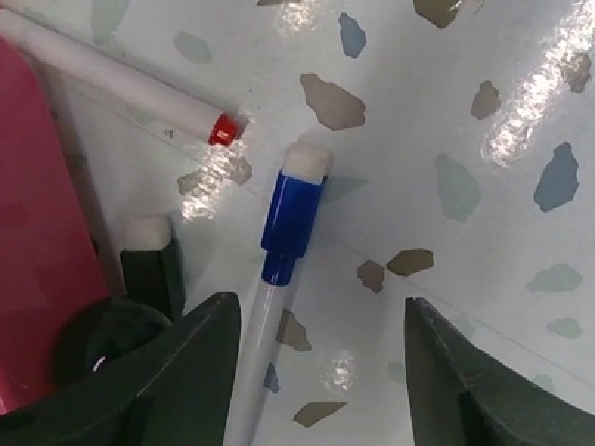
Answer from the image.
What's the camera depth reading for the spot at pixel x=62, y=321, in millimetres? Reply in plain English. Depth: 156 millimeters.
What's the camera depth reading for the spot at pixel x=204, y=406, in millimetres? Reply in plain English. Depth: 112 millimeters.
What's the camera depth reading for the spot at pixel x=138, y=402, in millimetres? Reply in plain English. Depth: 79 millimeters.
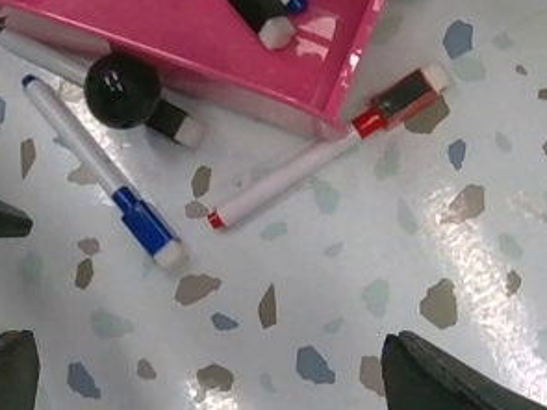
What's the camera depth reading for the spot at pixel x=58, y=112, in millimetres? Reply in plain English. Depth: 325 millimeters.
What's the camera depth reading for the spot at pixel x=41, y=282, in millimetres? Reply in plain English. Depth: 322 millimeters.
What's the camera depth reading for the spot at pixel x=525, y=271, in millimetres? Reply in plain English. Depth: 293 millimeters.
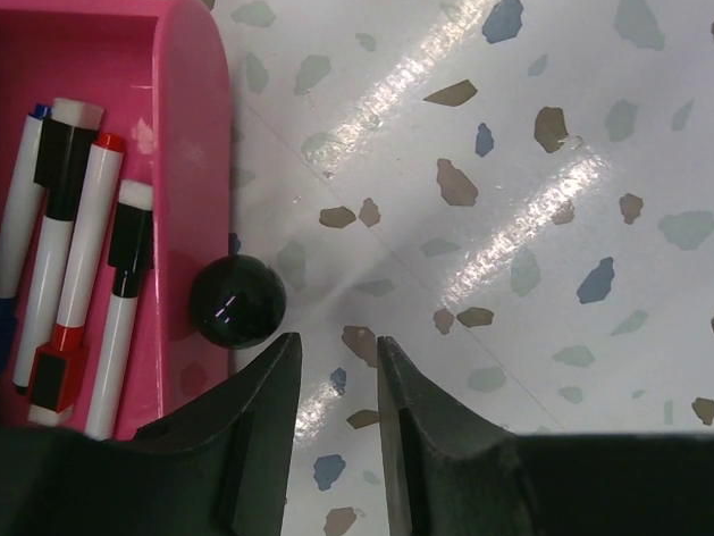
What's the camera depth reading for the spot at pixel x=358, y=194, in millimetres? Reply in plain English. Depth: 169 millimeters.
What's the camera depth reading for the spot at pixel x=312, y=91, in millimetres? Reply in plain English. Depth: 164 millimeters.
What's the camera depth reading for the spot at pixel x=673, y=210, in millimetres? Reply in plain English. Depth: 161 millimeters.
